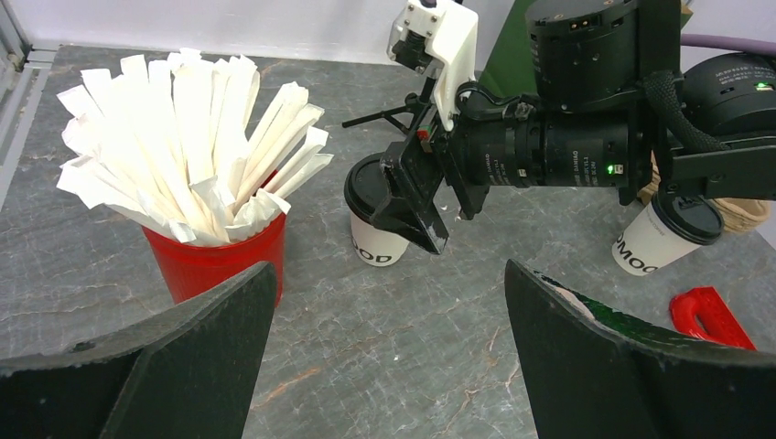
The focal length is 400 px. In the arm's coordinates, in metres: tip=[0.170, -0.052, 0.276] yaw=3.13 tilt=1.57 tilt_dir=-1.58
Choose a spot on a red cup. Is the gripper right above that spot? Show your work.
Red cup: pixel (198, 267)
Spot straight below the gripper: (321, 428)
Gap right in the picture ~ -0.109 m
Gap up in the picture ~ 0.076 m
Picture right, in the arm's axes = (cos(yaw), sin(yaw)) = (cos(3.13), sin(3.13)) = (-1.000, 0.012)
Picture up, in the arm's axes = (-sin(yaw), cos(yaw)) = (-0.012, -1.000)
Move = gap right * picture right + gap up * picture up = -0.109 * (-1.000, 0.012) + 0.076 * (-0.012, -1.000) = (0.108, -0.077) m
Target = tip + move = (0.170, -0.052) + (0.108, -0.077) = (0.278, -0.129) m
Distance to move = sqrt(0.108**2 + (-0.077)**2) = 0.133 m
Lined up (within 0.02 m)? 0.133 >= 0.02, so no
